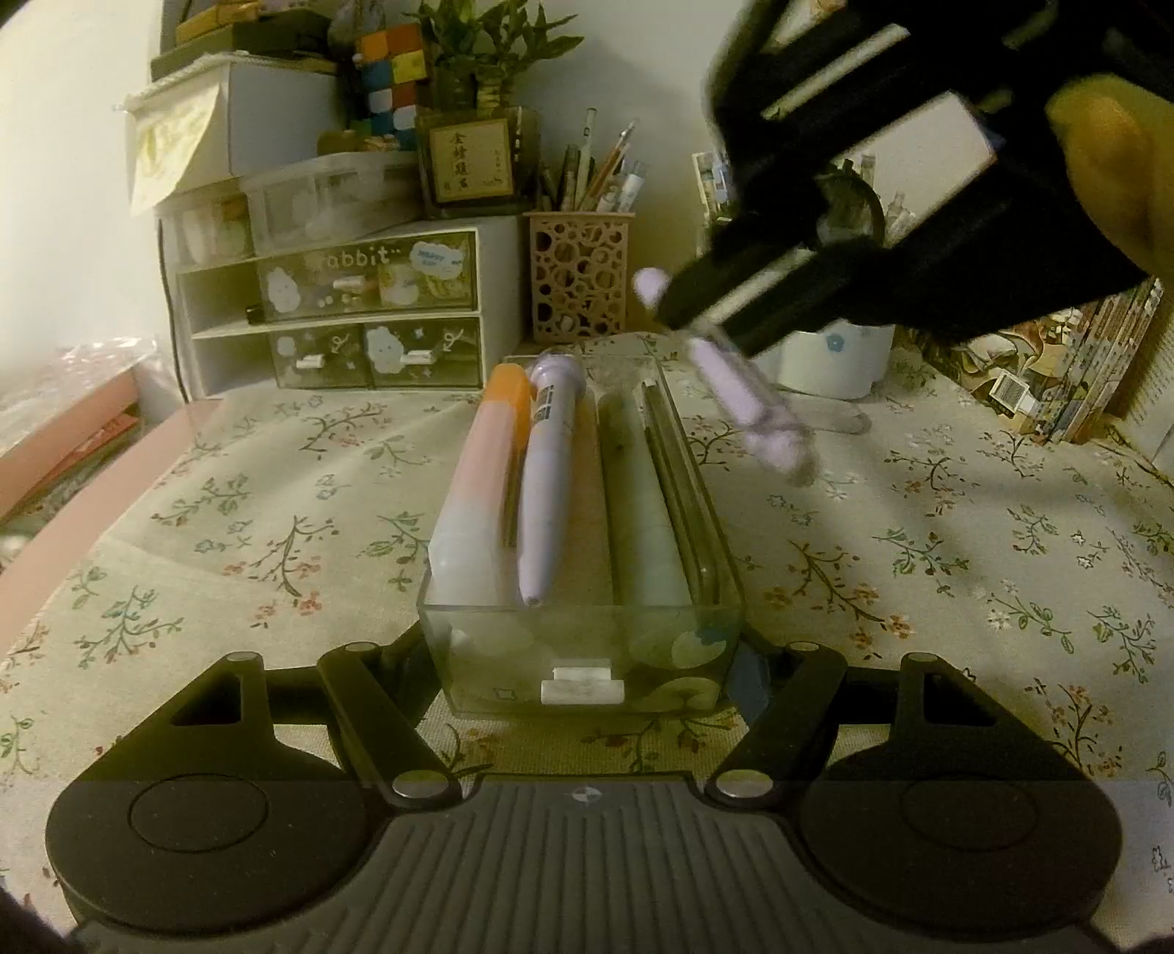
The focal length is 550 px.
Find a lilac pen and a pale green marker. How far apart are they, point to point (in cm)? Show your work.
Lilac pen: at (547, 470), depth ≈ 13.8 cm
Pale green marker: at (635, 499), depth ≈ 14.4 cm
Difference in the image plane ≈ 2.4 cm
Depth difference = 14.4 - 13.8 = 0.6 cm
Straight-line distance = √(difference in the image plane² + depth difference²) = √(2.4² + 0.6²) = 2.5 cm
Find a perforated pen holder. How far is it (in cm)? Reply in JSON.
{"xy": [580, 275], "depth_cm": 36.2}
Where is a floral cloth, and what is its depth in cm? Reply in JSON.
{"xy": [954, 558], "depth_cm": 18.8}
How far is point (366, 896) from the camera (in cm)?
4.1
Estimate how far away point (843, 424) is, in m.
0.28
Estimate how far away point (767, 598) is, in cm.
17.6
